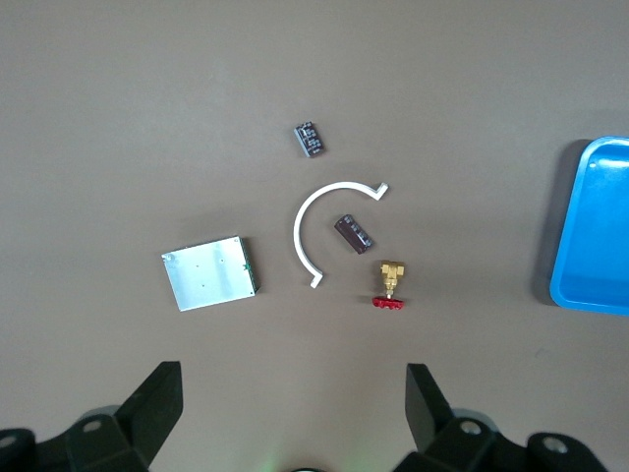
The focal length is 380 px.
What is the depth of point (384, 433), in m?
0.68
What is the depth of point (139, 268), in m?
0.65
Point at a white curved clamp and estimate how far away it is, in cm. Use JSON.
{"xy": [376, 194], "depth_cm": 58.1}
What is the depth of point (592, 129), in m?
0.57
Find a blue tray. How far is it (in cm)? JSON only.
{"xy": [591, 274], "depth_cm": 60.8}
